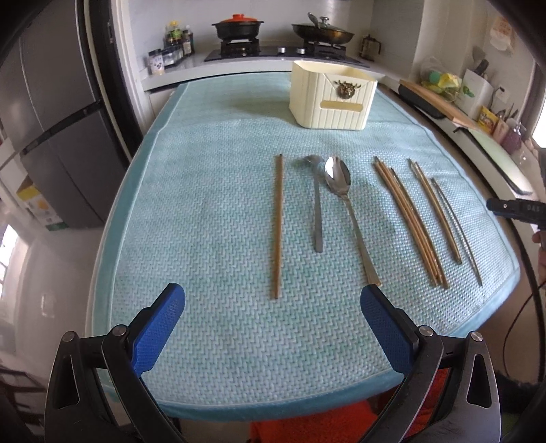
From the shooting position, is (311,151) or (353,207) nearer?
(353,207)

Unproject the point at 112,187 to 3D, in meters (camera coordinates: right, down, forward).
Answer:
(-0.857, -0.206, 0.885)

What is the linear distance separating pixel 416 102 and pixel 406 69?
17.57 inches

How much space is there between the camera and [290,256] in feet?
0.764

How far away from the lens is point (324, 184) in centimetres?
30.3

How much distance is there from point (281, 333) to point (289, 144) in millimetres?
306

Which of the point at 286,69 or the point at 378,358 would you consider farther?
the point at 286,69

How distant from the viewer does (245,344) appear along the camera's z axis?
176 mm

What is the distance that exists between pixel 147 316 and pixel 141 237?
206 millimetres

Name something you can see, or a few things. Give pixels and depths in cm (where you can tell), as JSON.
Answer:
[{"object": "red-lidded pot", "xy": [236, 29]}, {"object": "light blue mat", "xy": [212, 190], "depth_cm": 28.9}, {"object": "single wooden chopstick", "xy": [278, 224], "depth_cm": 25.7}, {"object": "pan", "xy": [322, 32]}, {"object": "cream holder box", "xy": [332, 99], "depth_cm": 34.1}, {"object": "grey fridge", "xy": [51, 112]}]

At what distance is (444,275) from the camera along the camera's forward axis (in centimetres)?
20.9

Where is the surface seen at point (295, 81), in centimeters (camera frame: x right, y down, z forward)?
(5.1, -30.2, 36.4)

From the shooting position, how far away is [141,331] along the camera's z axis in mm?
64

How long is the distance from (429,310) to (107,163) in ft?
3.982

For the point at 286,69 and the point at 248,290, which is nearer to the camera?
the point at 248,290

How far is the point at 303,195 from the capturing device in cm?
28.8

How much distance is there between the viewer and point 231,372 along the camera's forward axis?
159 mm

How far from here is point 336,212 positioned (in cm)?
27.2
